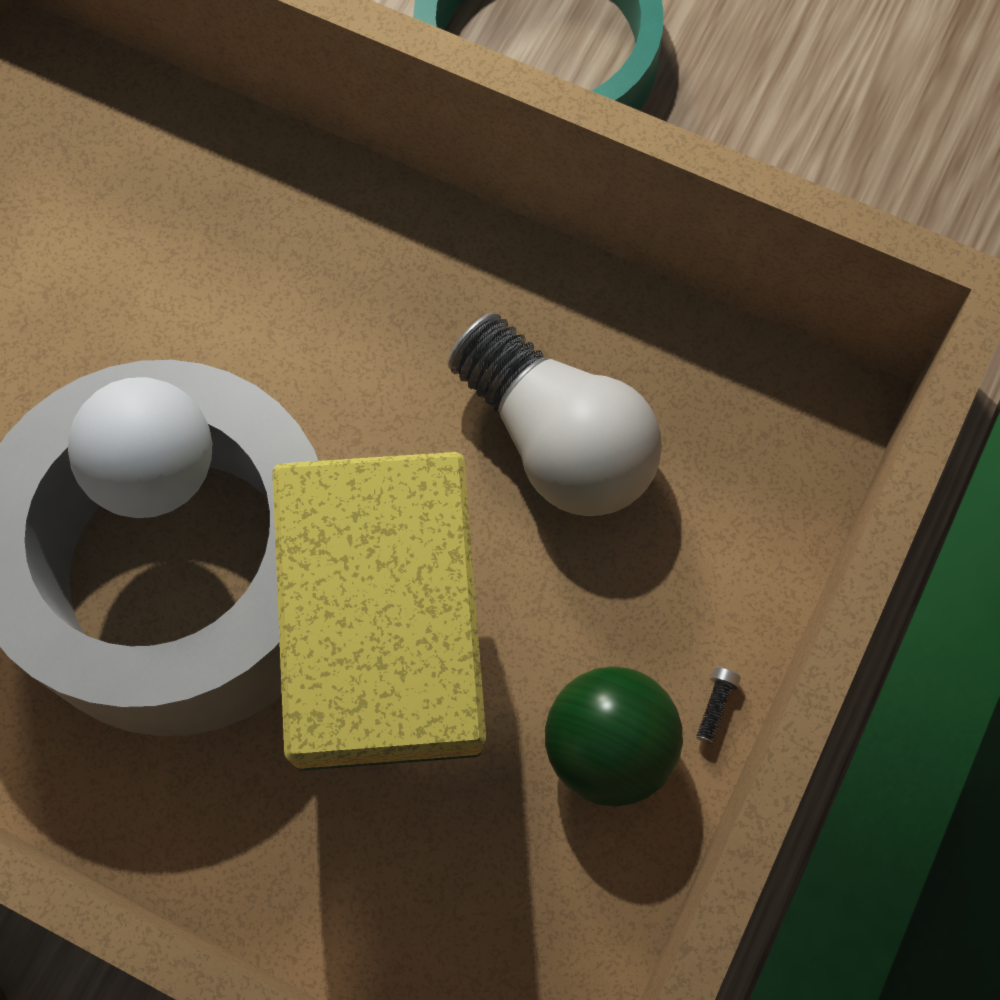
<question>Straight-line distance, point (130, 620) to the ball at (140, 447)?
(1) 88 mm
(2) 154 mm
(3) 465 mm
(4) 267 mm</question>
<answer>1</answer>
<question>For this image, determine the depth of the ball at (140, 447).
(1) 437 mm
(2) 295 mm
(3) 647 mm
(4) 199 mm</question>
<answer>1</answer>
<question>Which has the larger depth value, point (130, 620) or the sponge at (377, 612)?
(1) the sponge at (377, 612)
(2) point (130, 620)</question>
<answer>2</answer>
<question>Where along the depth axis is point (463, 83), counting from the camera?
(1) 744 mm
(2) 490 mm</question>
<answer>2</answer>
